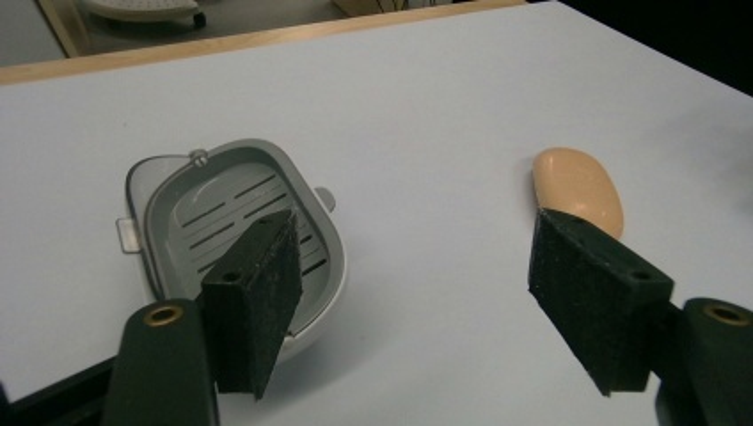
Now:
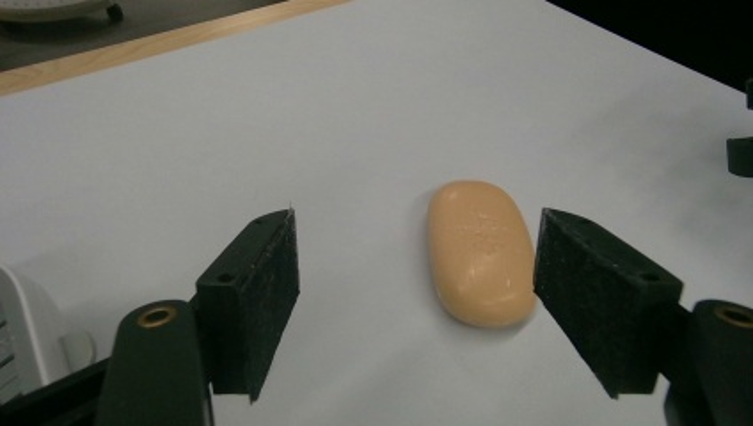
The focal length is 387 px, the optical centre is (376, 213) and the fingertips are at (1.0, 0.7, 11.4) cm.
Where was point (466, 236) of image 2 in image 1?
[568, 182]
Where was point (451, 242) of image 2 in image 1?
[556, 186]
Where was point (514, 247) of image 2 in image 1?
[606, 193]
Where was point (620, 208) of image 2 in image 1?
[688, 190]
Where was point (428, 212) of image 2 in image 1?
[532, 169]
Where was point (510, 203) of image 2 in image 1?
[599, 166]
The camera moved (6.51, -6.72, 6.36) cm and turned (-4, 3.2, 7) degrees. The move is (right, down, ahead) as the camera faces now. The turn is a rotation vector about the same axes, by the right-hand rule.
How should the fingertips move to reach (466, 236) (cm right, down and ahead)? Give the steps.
Match in image 1: (568, 182)
Lens distortion: small
With the camera's turn undone = (568, 182) rotated by (4, -3.2, -7) degrees = (537, 134)
Parallax in y = 134 - 236 = -102 px
Pixels from centre = 134 - 213 = -79 px
Depth = (focal length * move down - pixels from centre * move ahead) / parallax = (387 * (-6.72) - (-79) * 6.36) / (-102) = (-2600.64 - (-502.44)) / (-102) = -2098.2 / (-102) = 20.6 cm
Right of the camera = (x - centre x) * depth / focal length = (466 - 376) * 20.6 / 387 = 4.8 cm
Down from the camera = (y - centre y) * depth / focal length = (236 - 213) * 20.6 / 387 = 1.2 cm
From the fingertips = (right, down, depth) - fingertips = (4.8, 1.2, 20.6) - (1.0, 0.7, 11.4) = (3.8, 0.5, 9.2) cm
Would the fingertips close on that exact spot? no
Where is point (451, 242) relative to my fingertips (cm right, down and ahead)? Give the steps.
Match in image 1: (556, 186)
Lens distortion: small
With the camera's turn undone = (556, 186) rotated by (4, -3.2, -7) degrees = (526, 140)
Parallax in y = 140 - 242 = -102 px
Pixels from centre = 140 - 213 = -73 px
Depth = (focal length * move down - pixels from centre * move ahead) / parallax = (387 * (-6.72) - (-73) * 6.36) / (-102) = (-2600.64 - (-464.28)) / (-102) = -2136.36 / (-102) = 20.9 cm
Right of the camera = (x - centre x) * depth / focal length = (451 - 376) * 20.9 / 387 = 4.1 cm
Down from the camera = (y - centre y) * depth / focal length = (242 - 213) * 20.9 / 387 = 1.6 cm
From the fingertips = (right, down, depth) - fingertips = (4.1, 1.6, 20.9) - (1.0, 0.7, 11.4) = (3.1, 0.9, 9.5) cm
Would the fingertips close on that exact spot? no
